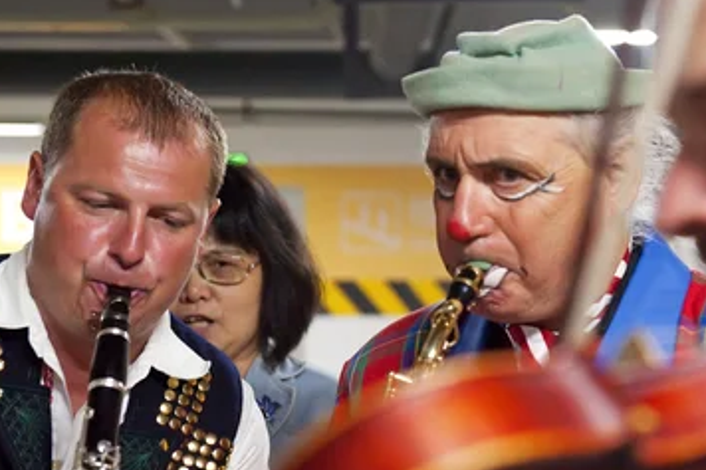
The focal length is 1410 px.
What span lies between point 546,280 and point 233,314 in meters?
1.55

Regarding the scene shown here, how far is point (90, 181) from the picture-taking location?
2135mm

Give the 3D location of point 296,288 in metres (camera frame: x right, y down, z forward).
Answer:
(-0.13, 0.13, 3.36)

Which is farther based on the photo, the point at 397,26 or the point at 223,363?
the point at 397,26

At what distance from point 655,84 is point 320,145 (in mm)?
9291

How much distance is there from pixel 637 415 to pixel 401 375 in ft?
4.29

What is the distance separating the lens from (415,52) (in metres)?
7.18

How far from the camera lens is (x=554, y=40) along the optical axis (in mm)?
1866

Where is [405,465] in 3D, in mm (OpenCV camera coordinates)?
(20, 89, 541)

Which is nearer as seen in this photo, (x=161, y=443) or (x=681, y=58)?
(x=681, y=58)

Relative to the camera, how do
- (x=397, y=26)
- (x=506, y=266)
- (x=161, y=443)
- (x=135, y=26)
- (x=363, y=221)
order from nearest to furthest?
(x=506, y=266) → (x=161, y=443) → (x=397, y=26) → (x=135, y=26) → (x=363, y=221)

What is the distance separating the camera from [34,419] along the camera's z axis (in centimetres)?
215

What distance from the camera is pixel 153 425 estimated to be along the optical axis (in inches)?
88.7

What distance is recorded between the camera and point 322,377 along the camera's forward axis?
353 cm

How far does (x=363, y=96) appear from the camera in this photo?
7541mm

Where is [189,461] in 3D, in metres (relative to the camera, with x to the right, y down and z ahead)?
(-0.26, 0.36, 2.24)

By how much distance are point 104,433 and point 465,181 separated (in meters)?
0.60

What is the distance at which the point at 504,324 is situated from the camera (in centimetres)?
203

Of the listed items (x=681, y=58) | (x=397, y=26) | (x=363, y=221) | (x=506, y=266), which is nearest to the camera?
(x=681, y=58)

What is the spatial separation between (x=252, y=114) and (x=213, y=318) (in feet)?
23.2

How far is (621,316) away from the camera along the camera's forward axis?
173 cm

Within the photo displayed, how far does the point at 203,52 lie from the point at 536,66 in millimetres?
6827

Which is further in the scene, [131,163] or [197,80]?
[197,80]
